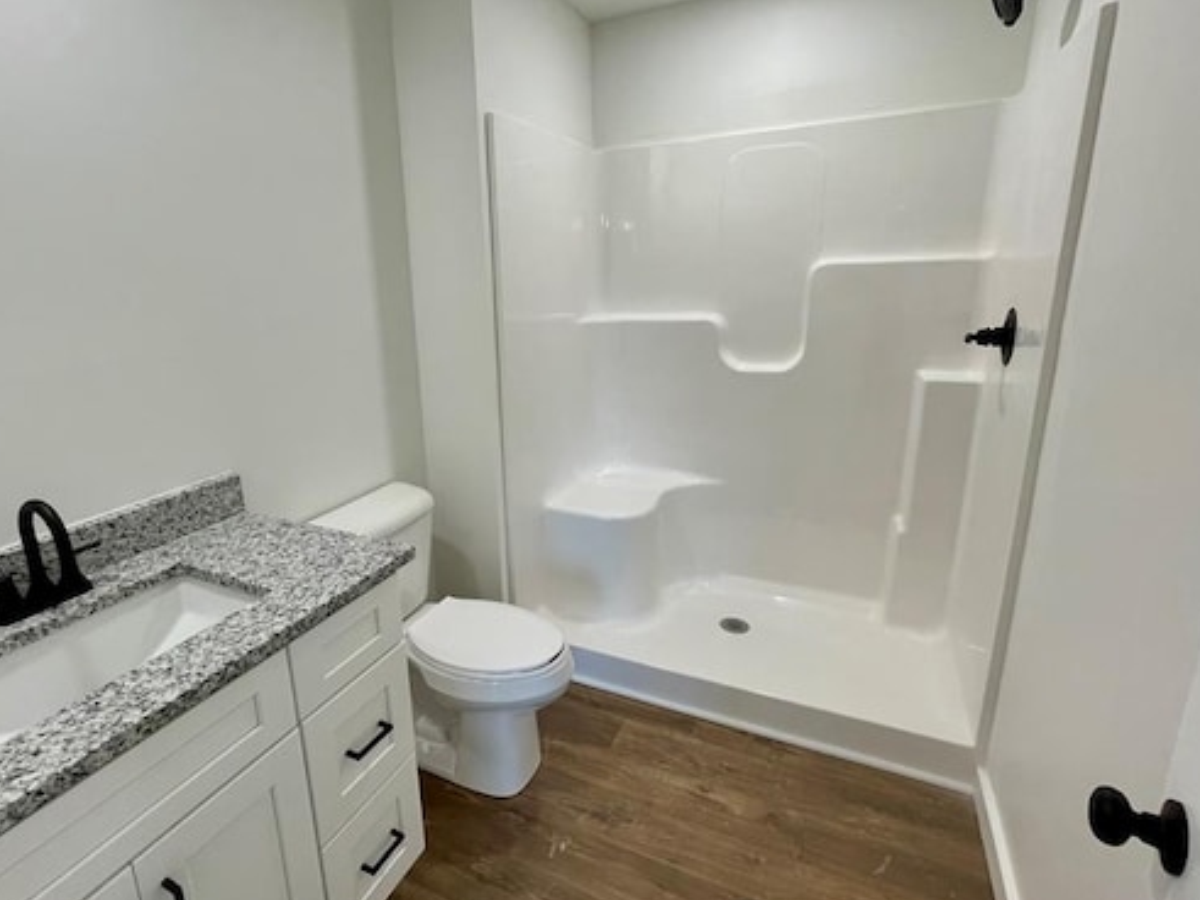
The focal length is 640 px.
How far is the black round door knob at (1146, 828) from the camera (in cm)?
54.4
